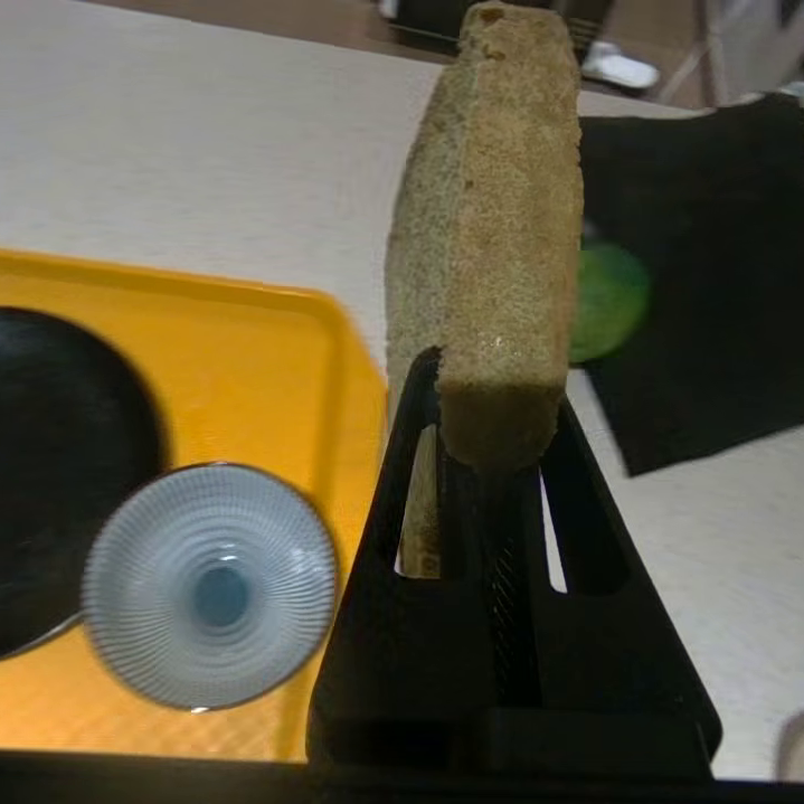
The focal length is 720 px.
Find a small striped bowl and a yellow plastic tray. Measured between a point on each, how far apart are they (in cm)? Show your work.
Small striped bowl: at (209, 577), depth ≈ 39.0 cm
Yellow plastic tray: at (249, 356), depth ≈ 45.5 cm
Offset across the image ≈ 12.4 cm
Depth offset = 45.5 - 39.0 = 6.5 cm
Straight-line distance = sqrt(offset across the image^2 + depth offset^2) = sqrt(12.4^2 + 6.5^2) = 14.0 cm
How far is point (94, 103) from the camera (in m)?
0.512
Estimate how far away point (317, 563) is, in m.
0.359
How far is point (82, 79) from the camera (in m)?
0.518
